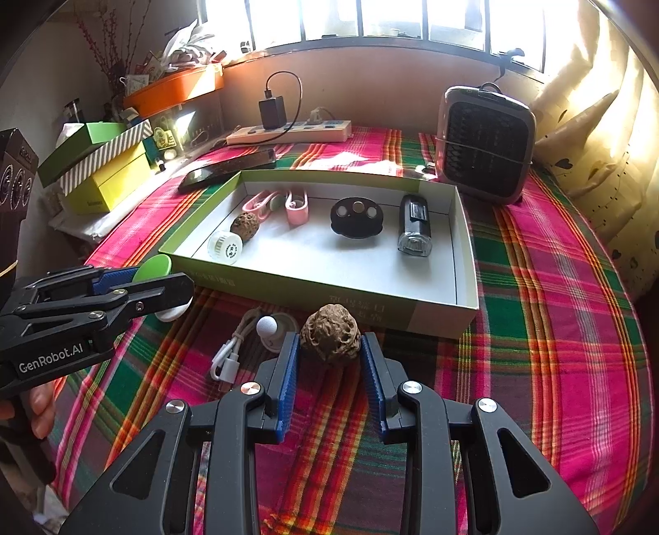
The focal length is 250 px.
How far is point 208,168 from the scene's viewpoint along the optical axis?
360 mm

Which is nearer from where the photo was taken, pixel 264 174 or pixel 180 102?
pixel 264 174

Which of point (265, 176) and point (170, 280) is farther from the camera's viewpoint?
point (265, 176)

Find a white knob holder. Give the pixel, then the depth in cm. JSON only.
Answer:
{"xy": [274, 329], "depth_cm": 13.6}

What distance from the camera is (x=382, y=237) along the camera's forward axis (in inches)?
8.62

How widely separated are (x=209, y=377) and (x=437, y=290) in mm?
173

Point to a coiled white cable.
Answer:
(231,358)

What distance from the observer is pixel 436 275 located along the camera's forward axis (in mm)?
186

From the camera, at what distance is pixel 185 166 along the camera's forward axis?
430 mm

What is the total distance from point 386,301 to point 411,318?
2.1cm

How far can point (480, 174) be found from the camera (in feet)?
0.77

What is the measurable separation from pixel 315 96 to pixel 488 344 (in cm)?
60.1

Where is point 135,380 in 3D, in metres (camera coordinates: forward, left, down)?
(0.142, 0.148, 0.080)

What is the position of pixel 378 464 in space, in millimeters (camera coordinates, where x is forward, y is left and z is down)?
(106, -27, 100)

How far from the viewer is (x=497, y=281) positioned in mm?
178

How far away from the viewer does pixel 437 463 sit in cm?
4.6

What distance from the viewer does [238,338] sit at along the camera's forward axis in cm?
15.2

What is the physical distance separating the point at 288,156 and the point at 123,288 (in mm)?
344

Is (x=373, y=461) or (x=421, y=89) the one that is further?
(x=421, y=89)
